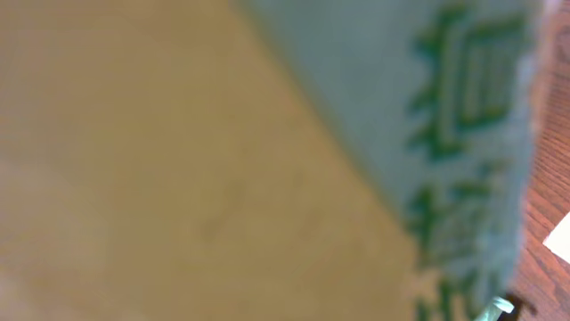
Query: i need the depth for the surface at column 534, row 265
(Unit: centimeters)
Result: 28.7 cm.
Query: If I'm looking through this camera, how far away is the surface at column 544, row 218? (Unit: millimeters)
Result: 299 mm.
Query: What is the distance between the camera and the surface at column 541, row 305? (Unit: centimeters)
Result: 26.8 cm.
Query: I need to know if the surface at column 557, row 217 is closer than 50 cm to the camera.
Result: Yes.
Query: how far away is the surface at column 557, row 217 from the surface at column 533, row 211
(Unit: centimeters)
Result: 2.1 cm.
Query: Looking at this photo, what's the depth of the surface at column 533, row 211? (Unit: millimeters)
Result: 310 mm.
